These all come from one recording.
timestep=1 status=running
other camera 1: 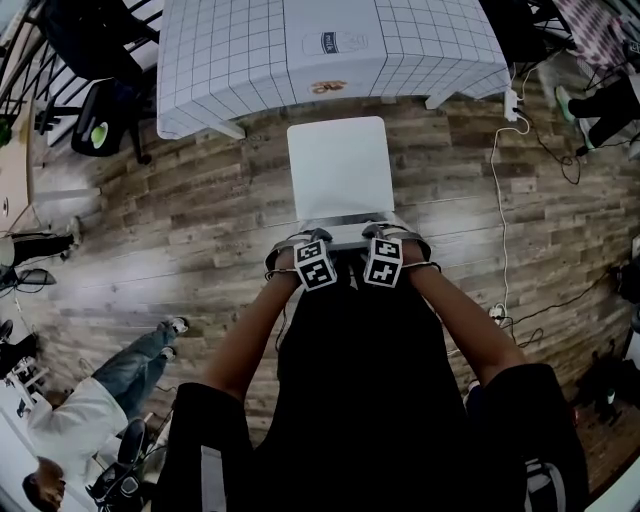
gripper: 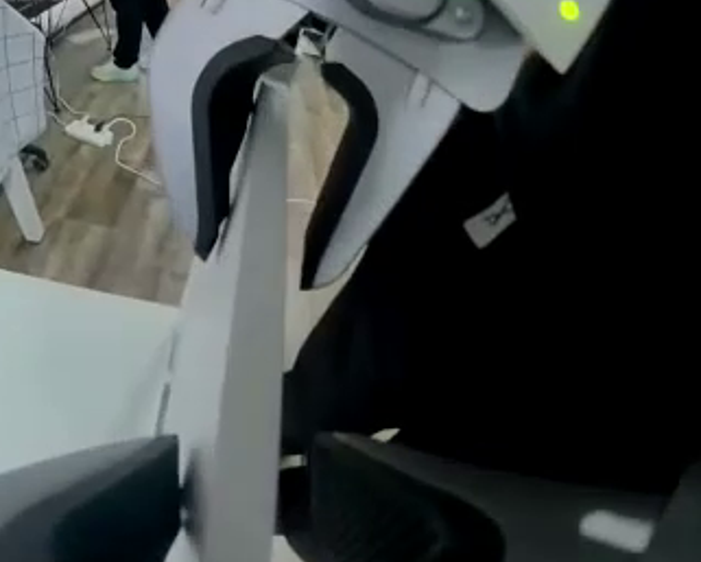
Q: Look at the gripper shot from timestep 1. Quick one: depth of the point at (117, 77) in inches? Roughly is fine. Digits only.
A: 51
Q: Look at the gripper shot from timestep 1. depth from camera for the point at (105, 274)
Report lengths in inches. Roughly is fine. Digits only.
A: 31
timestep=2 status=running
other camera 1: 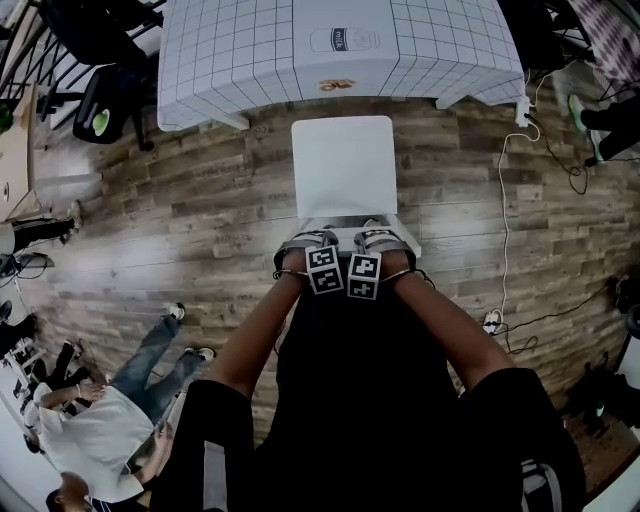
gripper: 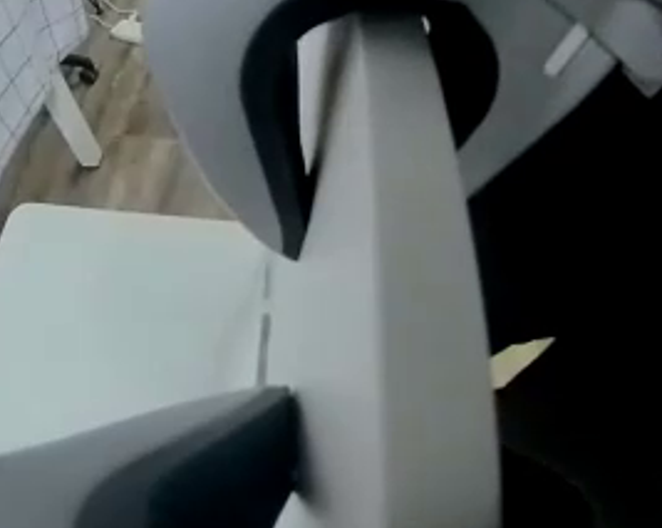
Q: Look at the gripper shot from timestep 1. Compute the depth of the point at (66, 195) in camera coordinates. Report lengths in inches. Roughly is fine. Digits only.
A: 33
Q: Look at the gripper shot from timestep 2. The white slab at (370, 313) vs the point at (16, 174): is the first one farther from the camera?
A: no
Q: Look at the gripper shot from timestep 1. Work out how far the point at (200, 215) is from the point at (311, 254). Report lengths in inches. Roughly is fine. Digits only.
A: 2
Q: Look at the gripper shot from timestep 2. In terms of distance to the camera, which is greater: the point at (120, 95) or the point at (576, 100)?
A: point at (120, 95)
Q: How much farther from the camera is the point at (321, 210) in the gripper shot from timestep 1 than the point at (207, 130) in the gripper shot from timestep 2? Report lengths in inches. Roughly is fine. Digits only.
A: 2
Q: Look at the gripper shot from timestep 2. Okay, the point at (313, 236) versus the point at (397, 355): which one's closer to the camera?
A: point at (397, 355)
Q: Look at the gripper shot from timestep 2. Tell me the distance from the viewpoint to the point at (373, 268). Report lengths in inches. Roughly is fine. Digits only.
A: 3
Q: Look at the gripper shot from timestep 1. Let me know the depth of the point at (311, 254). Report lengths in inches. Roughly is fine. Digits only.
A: 5
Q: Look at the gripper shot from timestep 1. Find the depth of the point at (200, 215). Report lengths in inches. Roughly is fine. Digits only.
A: 5
